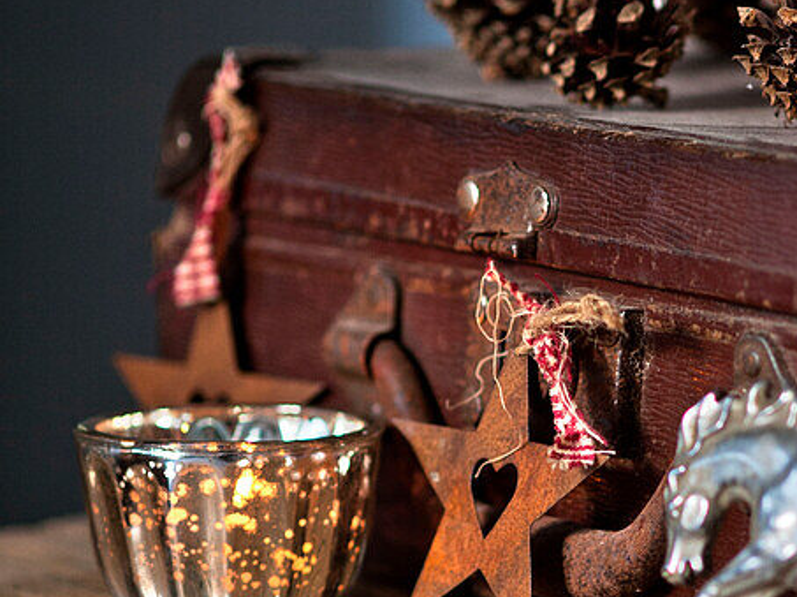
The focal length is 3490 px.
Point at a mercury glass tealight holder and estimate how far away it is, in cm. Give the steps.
Location: (231, 509)
Opposite edges: (88, 501), (370, 513)
Size in pixels = sqrt((370 - 88)**2 + (513 - 501)**2) = 282 px
Actual size ~ 7.1 cm
Distance from the camera = focal length * actual size / size in pixels = 3490 * 7.1 / 282 = 87.9 cm
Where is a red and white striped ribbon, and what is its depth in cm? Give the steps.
Location: (217, 184)
Opposite edges: (192, 307), (234, 53)
Size in pixels = sqrt((234 - 192)**2 + (307 - 53)**2) = 257 px
Actual size ~ 7.2 cm
Distance from the camera = focal length * actual size / size in pixels = 3490 * 7.2 / 257 = 97.8 cm
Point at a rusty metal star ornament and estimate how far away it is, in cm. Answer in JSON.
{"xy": [460, 502], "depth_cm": 88.4}
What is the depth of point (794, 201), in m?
0.81
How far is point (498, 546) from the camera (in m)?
0.87
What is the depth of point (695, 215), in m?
0.84
